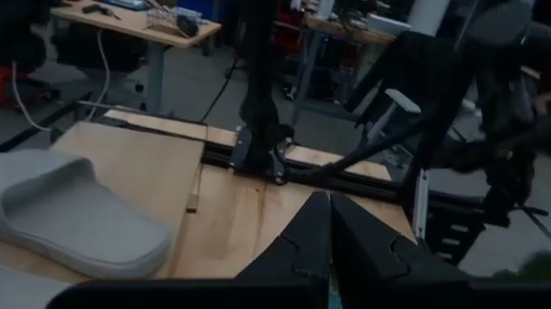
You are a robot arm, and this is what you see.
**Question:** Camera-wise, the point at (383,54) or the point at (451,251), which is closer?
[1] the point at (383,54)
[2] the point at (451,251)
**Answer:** [2]

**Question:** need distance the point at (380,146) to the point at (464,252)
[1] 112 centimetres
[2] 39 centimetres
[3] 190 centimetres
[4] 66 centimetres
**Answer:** [2]

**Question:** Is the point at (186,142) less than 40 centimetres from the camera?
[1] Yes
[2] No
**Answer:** [2]

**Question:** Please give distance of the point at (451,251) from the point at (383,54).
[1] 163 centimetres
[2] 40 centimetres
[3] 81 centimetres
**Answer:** [1]

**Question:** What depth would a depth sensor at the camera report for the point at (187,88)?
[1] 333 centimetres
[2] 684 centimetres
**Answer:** [1]

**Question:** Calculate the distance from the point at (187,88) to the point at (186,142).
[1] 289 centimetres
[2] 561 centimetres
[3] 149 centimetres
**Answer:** [1]

